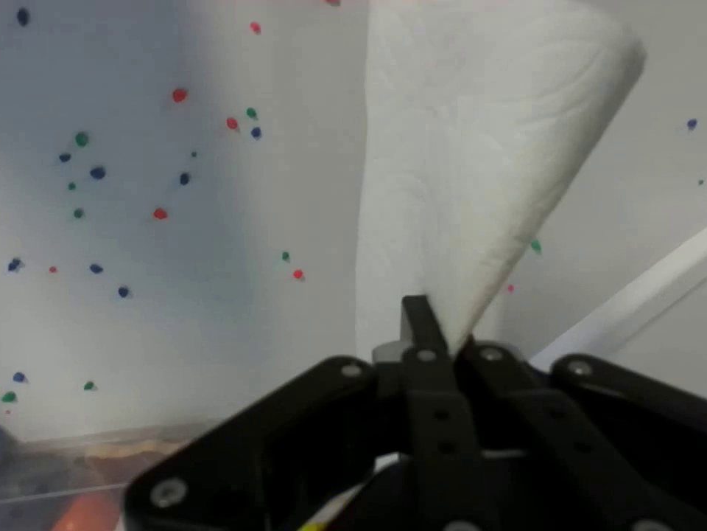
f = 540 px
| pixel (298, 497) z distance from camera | 10.5 cm |
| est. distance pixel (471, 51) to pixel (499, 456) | 10.2 cm |
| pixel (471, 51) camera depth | 14.5 cm |
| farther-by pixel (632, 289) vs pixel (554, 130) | 25.3 cm |
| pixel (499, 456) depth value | 9.8 cm |
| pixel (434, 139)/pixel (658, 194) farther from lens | pixel (658, 194) |
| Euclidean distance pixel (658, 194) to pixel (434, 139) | 26.8 cm |
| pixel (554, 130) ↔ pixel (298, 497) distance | 10.5 cm |
